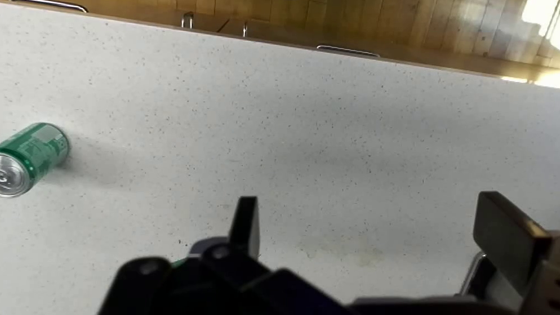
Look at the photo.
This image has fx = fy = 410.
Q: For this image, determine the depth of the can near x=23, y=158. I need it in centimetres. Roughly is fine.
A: The camera is 45 centimetres from the can near x=23, y=158.
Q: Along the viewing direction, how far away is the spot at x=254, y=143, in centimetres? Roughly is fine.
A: Maybe 55 centimetres.
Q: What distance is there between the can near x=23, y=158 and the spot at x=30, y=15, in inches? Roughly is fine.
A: That's roughly 7 inches.
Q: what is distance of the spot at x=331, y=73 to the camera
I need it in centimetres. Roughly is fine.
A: The camera is 52 centimetres from the spot at x=331, y=73.
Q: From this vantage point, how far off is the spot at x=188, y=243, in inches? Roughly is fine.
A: Depth: 24 inches.
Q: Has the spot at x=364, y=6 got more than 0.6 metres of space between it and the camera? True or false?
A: True
